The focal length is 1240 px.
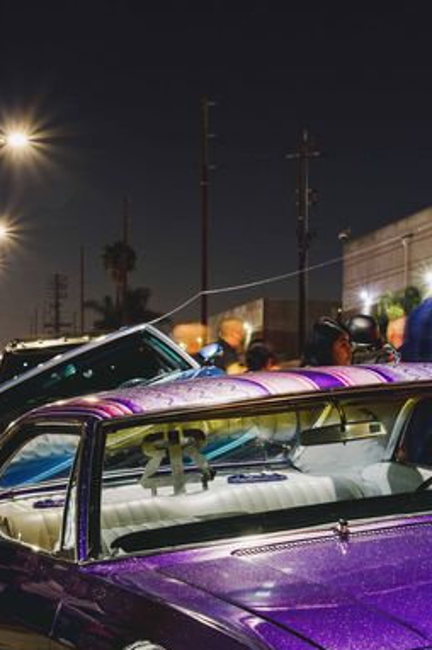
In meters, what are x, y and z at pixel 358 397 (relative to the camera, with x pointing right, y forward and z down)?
(0.46, 3.98, 0.23)

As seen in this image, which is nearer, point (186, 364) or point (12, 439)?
point (12, 439)

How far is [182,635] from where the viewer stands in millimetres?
2746

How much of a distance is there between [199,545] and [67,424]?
2.60 ft

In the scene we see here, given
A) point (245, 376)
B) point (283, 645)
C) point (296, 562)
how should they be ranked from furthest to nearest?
1. point (245, 376)
2. point (296, 562)
3. point (283, 645)

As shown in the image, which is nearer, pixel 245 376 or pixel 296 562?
pixel 296 562

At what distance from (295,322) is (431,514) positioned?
6697cm

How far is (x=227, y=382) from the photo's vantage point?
162 inches

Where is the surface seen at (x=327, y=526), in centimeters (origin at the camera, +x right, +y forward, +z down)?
(32, 351, 57)

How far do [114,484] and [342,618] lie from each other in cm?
255

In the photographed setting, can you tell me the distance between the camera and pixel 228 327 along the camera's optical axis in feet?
31.7

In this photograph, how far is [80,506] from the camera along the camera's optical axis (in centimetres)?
359

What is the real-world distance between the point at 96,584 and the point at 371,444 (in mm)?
2061

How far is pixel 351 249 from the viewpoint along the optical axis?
186 ft

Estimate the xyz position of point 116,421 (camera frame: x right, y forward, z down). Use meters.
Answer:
(-0.30, 3.80, 0.29)

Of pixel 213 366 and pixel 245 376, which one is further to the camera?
pixel 213 366

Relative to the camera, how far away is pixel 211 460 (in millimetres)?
5416

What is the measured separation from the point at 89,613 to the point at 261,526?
586 mm

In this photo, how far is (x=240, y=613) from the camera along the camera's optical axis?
2.74m

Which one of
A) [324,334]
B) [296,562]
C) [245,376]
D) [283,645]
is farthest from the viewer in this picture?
[324,334]

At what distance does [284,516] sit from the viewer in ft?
11.9

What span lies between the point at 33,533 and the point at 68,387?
3683 mm

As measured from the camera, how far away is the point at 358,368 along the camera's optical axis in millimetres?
4182
